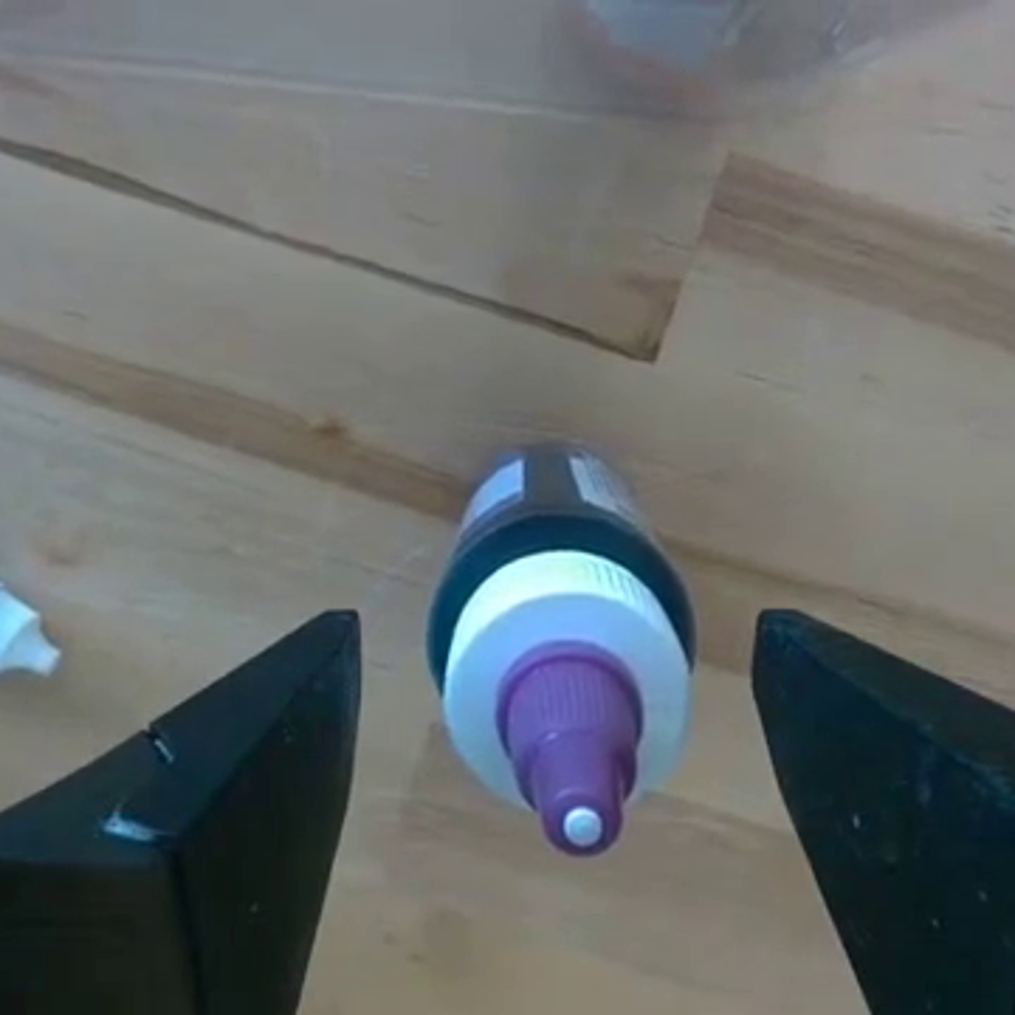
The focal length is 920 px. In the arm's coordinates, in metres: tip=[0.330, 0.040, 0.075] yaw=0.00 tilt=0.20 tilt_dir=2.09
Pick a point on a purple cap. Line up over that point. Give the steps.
Purple cap: at (568, 717)
Where the gripper would land: (582, 663)
Error right in the image ≈ -0.001 m
Error up in the image ≈ 0.003 m
Image right, in the arm's axes = (cos(yaw), sin(yaw)) = (cos(0.00), sin(0.00)) = (1.000, 0.000)
Image up, in the arm's axes = (-sin(yaw), cos(yaw)) = (0.000, 1.000)
Move = error right × image right + error up × image up = -0.001 × (1.000, 0.000) + 0.003 × (0.000, 1.000) = (-0.001, 0.003) m
New position = tip + move = (0.330, 0.040) + (-0.001, 0.003) = (0.329, 0.043) m
Distance to move = √((-0.001)² + 0.003²) = 0.003 m
Lined up before moving (within 0.02 m)? 0.003 < 0.02, so yes
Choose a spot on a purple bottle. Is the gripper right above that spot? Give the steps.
Purple bottle: at (562, 649)
Where the gripper would land: (582, 663)
Error right in the image ≈ -0.002 m
Error up in the image ≈ 0.007 m
Image right, in the arm's axes = (cos(yaw), sin(yaw)) = (cos(0.00), sin(0.00)) = (1.000, 0.000)
Image up, in the arm's axes = (-sin(yaw), cos(yaw)) = (0.000, 1.000)
Move = error right × image right + error up × image up = -0.002 × (1.000, 0.000) + 0.007 × (0.000, 1.000) = (-0.002, 0.007) m
New position = tip + move = (0.330, 0.040) + (-0.002, 0.007) = (0.328, 0.047) m
Distance to move = √((-0.002)² + 0.007²) = 0.007 m
Lined up (within 0.02 m)? 0.007 < 0.02, so yes
